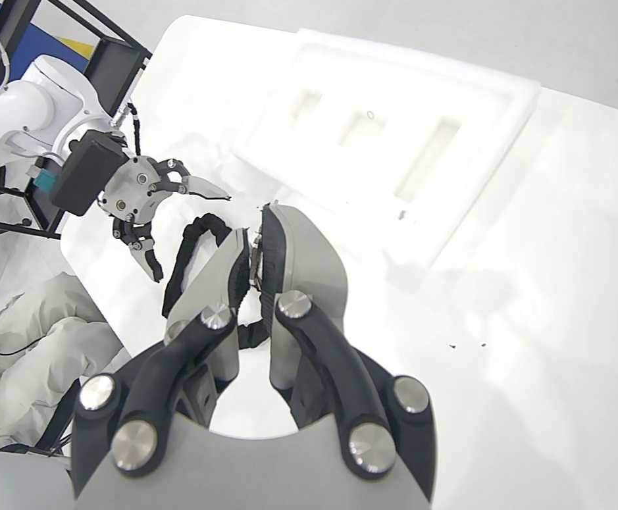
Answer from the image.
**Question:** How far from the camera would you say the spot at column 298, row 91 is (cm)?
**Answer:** The spot at column 298, row 91 sits about 40.8 cm away.

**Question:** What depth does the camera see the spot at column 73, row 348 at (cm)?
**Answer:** It's about 77.3 cm away.

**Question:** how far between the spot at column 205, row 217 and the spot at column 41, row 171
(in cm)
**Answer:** ~24.3 cm

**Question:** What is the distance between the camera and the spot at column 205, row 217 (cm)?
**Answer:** Depth: 45.5 cm.

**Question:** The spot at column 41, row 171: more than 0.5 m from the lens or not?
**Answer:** No

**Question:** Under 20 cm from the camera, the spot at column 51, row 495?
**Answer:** No

